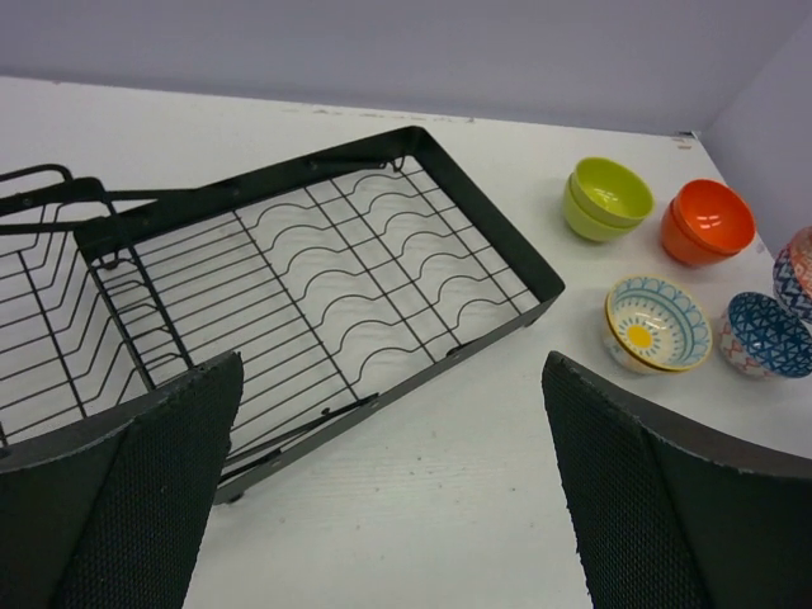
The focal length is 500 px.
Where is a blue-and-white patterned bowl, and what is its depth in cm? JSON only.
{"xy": [657, 322], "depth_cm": 59.2}
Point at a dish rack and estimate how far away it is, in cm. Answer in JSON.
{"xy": [357, 267], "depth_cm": 54.9}
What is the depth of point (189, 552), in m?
0.119
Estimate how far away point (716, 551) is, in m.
0.061
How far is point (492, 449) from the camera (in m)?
0.497
